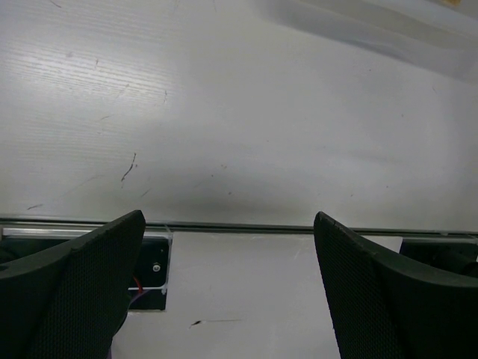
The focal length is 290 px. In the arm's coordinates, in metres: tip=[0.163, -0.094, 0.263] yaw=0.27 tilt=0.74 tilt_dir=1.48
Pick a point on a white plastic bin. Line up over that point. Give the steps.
White plastic bin: at (432, 22)
Going straight down, the gripper lands at: (177, 157)
Error right in the image: about 0.263 m
Error up in the image: about 0.153 m
Image right, in the arm's axes = (cos(yaw), sin(yaw)) = (cos(0.27), sin(0.27)) = (0.964, 0.267)
Image up, in the arm's axes = (-sin(yaw), cos(yaw)) = (-0.267, 0.964)
Move = error right * image right + error up * image up = 0.263 * (0.964, 0.267) + 0.153 * (-0.267, 0.964) = (0.213, 0.218) m
Goal = tip + move = (0.163, -0.094) + (0.213, 0.218) = (0.376, 0.124) m
Length of the move = sqrt(0.213^2 + 0.218^2) = 0.305 m
Lined up to begin with (within 0.02 m)? 0.305 >= 0.02, so no
